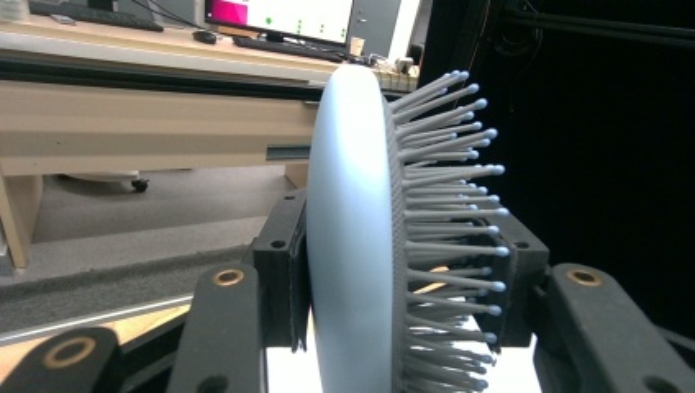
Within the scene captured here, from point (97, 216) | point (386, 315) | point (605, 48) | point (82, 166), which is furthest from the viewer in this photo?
point (97, 216)

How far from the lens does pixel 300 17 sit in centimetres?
150.3

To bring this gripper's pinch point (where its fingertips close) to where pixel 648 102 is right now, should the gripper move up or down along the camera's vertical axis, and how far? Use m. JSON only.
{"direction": "up", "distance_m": 0.258}

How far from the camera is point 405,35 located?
5028mm

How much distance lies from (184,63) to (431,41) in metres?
0.81

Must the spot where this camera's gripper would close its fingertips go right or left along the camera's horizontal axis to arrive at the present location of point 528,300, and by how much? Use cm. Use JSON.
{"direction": "right", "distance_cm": 3.0}

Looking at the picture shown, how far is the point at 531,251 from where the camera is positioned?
76 mm

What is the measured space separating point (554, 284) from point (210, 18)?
1.59 m

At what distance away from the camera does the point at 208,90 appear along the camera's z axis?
2.846 feet

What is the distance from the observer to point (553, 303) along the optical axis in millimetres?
69

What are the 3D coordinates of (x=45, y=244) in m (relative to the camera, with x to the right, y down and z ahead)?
(-1.066, 0.169, 1.241)

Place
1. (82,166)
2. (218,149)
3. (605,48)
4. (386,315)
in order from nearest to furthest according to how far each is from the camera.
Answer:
1. (386,315)
2. (605,48)
3. (82,166)
4. (218,149)

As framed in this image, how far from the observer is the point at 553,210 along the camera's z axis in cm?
120.9

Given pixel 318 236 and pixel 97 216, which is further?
pixel 97 216

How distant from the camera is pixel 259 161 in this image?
141.1cm

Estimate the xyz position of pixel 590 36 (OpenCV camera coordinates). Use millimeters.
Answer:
(716, -473, 1041)

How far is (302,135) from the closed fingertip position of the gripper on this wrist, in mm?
1364

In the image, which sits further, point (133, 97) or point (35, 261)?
point (35, 261)

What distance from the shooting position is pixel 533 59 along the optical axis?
1223mm

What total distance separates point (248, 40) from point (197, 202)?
0.77m

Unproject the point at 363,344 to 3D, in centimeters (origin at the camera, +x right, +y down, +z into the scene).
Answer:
(0.3, 2.9, 7.0)

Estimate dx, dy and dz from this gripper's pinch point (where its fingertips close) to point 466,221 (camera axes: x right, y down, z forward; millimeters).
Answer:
(20, -1, -23)

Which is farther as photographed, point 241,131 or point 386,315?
point 241,131

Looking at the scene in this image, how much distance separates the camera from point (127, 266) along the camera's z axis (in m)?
1.23

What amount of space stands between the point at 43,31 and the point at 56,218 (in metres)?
0.79

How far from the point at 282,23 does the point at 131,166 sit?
2.713ft

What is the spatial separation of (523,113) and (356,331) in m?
1.41
